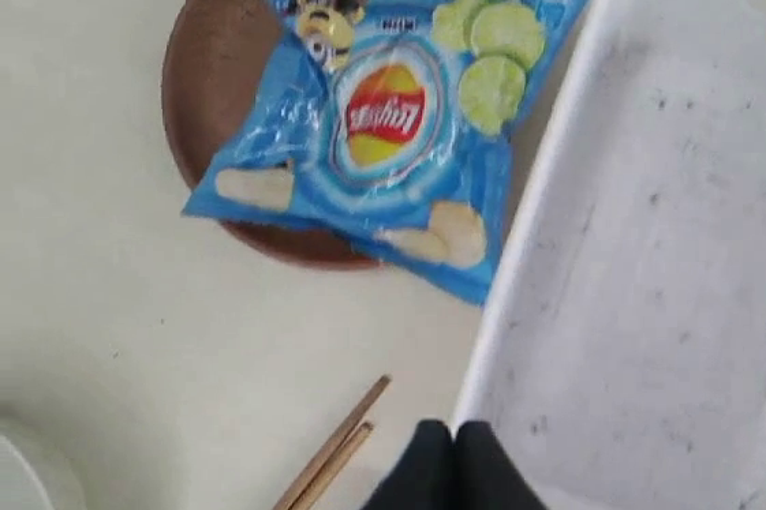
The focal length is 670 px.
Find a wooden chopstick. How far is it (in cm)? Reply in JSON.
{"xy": [344, 435], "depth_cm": 30.5}
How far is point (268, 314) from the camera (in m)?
0.306
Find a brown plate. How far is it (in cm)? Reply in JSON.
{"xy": [223, 40], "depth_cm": 29.0}
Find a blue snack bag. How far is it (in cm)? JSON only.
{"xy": [372, 139], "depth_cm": 24.5}
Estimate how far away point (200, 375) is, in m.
0.311
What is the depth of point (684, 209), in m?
0.285
